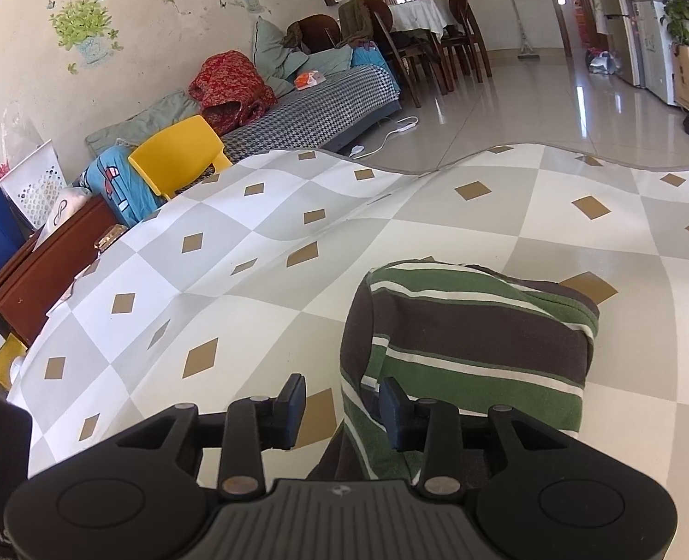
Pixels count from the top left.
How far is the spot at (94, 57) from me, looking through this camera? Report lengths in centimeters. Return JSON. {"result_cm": 104.0}
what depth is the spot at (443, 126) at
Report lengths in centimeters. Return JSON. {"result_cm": 161.1}
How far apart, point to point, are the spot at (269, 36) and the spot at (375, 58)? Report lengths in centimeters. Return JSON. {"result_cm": 72.9}
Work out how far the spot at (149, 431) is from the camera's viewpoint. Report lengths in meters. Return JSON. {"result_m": 0.071}
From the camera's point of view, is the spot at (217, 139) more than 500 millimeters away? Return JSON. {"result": true}
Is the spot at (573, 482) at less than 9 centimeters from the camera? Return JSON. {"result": true}
